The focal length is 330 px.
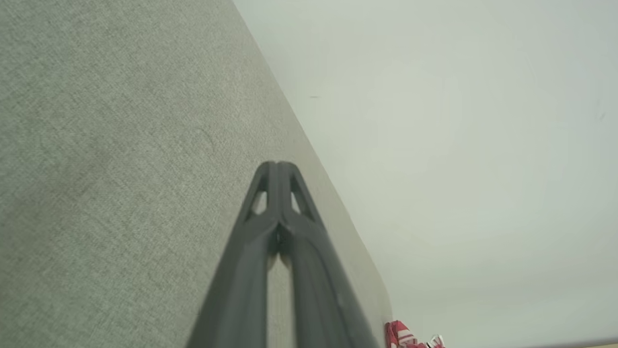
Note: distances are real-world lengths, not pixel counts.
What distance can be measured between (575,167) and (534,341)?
811 millimetres

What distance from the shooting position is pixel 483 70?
0.64 m

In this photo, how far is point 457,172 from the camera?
789mm

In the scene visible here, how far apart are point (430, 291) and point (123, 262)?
1097 mm

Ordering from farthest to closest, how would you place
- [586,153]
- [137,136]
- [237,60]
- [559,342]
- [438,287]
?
[559,342], [438,287], [586,153], [237,60], [137,136]

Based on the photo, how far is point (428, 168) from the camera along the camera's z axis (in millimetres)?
783

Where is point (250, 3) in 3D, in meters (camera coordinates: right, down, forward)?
(-0.103, -0.303, 0.552)

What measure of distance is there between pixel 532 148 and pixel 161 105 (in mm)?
792

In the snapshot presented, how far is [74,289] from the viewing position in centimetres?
12.7

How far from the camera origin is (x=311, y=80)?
25.47 inches

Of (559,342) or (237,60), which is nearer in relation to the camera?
(237,60)

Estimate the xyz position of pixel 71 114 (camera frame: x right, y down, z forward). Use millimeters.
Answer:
(-114, -29, 139)

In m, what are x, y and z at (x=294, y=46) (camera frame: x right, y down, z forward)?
(-0.029, -0.240, 0.604)

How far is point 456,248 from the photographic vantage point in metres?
0.95

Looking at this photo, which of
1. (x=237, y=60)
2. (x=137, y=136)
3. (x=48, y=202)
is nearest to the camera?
(x=48, y=202)

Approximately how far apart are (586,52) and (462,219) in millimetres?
444

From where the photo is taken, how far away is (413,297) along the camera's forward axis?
3.634 feet

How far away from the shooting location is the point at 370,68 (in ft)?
2.08

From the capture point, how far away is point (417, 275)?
3.402 ft

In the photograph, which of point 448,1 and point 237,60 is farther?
point 448,1

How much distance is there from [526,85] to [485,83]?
3.01 inches

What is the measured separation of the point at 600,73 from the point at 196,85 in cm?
74.5

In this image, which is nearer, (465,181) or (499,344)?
(465,181)
